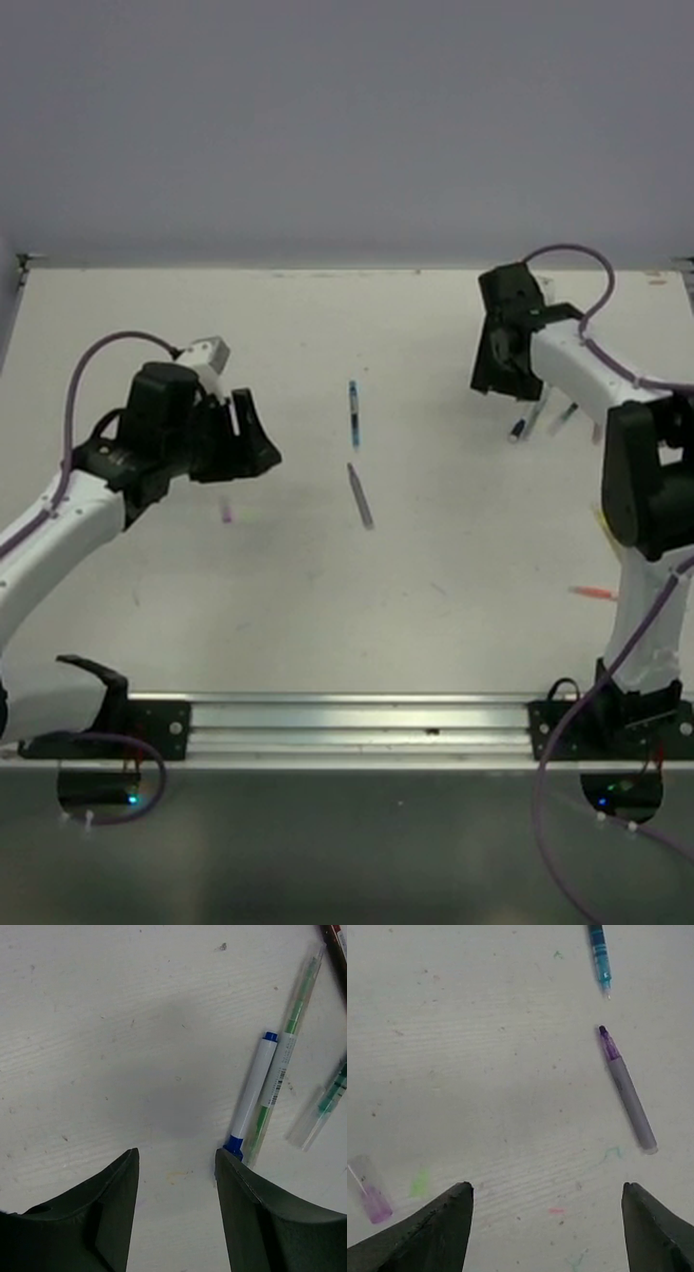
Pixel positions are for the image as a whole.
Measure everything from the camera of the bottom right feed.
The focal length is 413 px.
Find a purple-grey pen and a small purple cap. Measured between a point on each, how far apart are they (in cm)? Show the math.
Purple-grey pen: pixel (628, 1088), depth ≈ 30.5 cm
Small purple cap: pixel (367, 1191), depth ≈ 23.6 cm
Gap in the image plane ≈ 17.2 cm
Depth gap = 30.5 - 23.6 = 6.9 cm
Distance = sqrt(gap in the image plane^2 + depth gap^2) = sqrt(17.2^2 + 6.9^2) = 18.5 cm
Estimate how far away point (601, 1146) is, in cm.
30.6
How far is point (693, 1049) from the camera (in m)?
0.34
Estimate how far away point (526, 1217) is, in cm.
28.2
